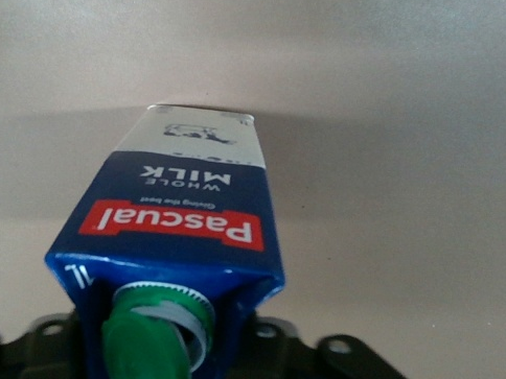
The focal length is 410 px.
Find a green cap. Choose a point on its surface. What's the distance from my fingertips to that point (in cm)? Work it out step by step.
Where the fingertips would meet: pixel (170, 310), depth ~ 16.4 cm
Green cap: pixel (146, 356), depth ~ 10.9 cm
Forward = object depth - fingertip depth = 10.9 - 16.4 = -5.5 cm
Right of the fingertips ~ -0.3 cm
Down from the fingertips ~ -0.9 cm
Straight-line distance = sqrt(forward**2 + right**2 + down**2) = sqrt((-5.5)**2 + (-0.3)**2 + (-0.9)**2) = 5.6 cm
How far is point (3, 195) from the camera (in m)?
0.319
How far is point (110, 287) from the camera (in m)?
0.118
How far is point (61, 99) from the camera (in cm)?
29.0
